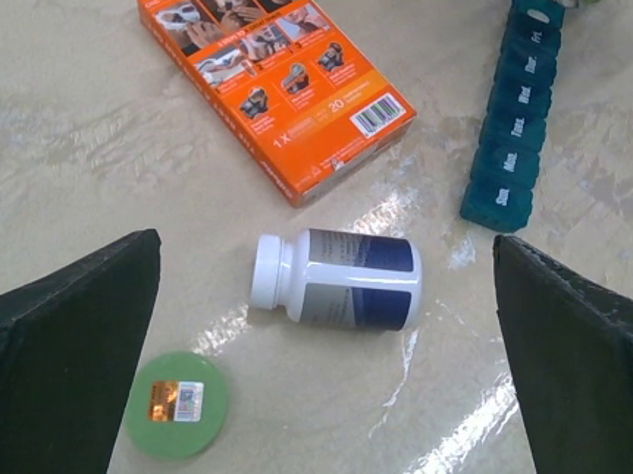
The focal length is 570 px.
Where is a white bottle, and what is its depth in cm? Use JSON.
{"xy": [335, 279], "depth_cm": 28.9}
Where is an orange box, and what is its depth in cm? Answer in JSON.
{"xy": [295, 90], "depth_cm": 36.4}
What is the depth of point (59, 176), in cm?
33.4
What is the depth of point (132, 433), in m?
0.27
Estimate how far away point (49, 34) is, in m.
0.37
